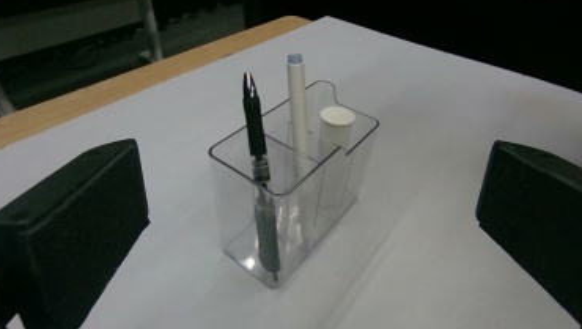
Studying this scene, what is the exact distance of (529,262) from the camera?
0.075 meters

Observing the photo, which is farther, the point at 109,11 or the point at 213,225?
the point at 109,11

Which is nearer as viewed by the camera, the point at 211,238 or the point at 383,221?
the point at 211,238

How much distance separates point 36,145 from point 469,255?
0.438 meters

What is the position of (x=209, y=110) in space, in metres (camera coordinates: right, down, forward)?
(-0.101, -0.067, 0.424)

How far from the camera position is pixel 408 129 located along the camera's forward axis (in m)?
0.416

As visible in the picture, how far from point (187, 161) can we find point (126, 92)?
20.7cm

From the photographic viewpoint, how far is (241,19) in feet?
8.007

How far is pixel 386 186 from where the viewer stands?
0.341 m

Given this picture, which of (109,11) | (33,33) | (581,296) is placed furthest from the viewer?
(109,11)

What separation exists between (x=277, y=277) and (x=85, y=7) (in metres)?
1.751

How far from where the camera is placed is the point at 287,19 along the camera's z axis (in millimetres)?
734

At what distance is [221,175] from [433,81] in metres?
0.418

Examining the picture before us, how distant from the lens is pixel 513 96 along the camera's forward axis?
48.5 centimetres

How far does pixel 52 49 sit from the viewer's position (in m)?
1.853

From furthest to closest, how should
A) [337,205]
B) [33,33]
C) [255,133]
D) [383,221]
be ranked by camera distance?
1. [33,33]
2. [383,221]
3. [337,205]
4. [255,133]

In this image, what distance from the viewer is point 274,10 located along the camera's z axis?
1.521 metres

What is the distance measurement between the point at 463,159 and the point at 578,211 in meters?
0.342

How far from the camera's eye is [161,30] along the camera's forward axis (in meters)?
2.251

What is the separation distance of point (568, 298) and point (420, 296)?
0.204m

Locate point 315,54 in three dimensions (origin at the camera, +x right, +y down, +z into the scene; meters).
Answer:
(0.040, -0.182, 0.567)

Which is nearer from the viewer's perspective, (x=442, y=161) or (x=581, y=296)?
(x=581, y=296)

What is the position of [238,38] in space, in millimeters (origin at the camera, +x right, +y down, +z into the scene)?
(-100, -238, 645)
